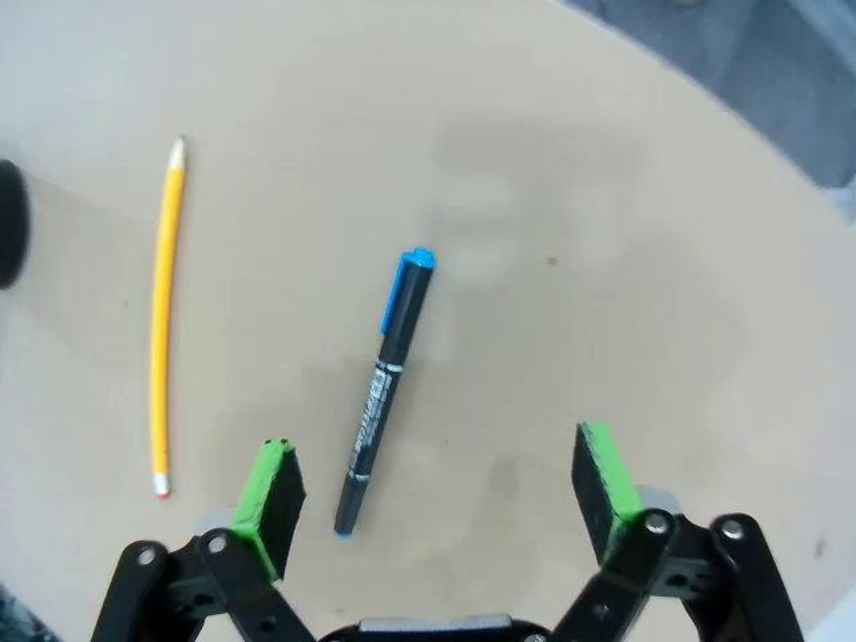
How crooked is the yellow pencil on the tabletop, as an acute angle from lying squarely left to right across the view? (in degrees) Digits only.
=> 79
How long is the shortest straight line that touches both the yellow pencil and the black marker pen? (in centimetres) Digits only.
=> 9.3
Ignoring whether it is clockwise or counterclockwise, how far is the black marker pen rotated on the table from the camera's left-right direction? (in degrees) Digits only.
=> 73
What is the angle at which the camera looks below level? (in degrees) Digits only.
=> 77
